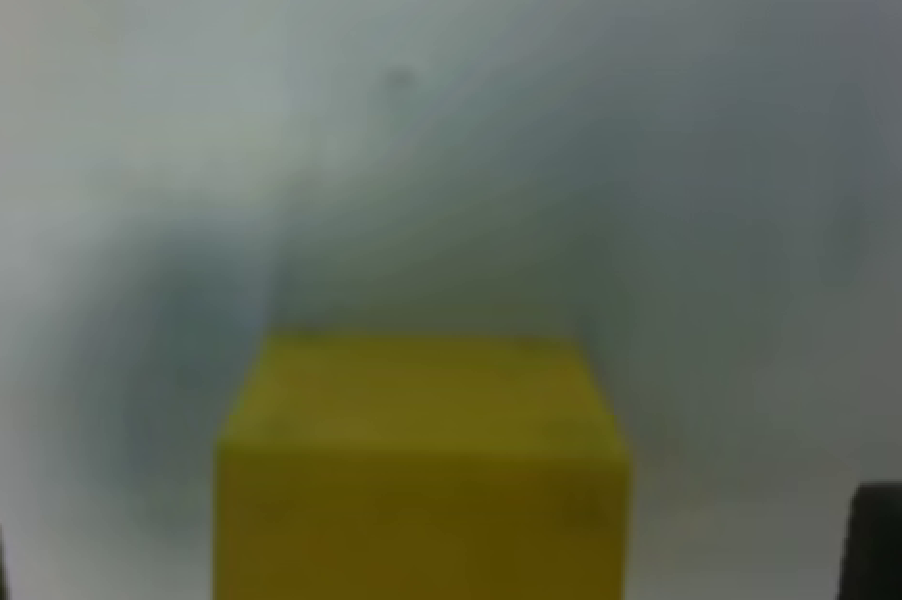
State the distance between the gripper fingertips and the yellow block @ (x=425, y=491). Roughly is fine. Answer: 1cm
